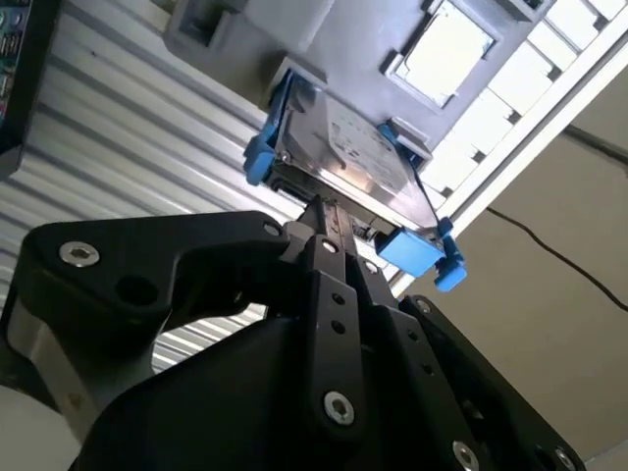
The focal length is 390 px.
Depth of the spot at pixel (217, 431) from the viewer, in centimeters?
6.0
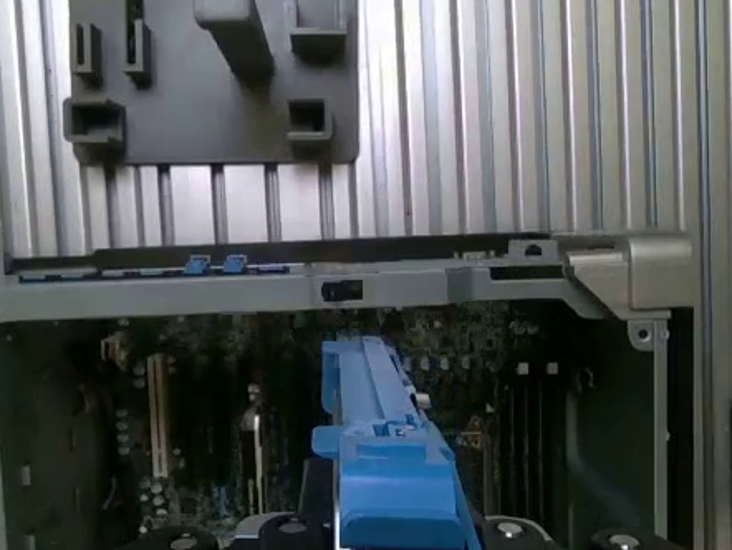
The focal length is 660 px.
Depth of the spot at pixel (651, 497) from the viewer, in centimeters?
35.0
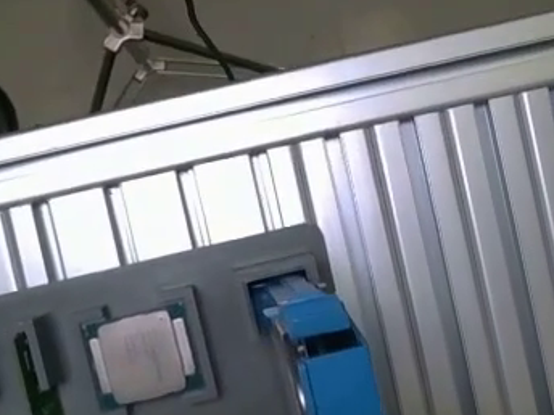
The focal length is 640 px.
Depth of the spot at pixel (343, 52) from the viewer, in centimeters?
114.8
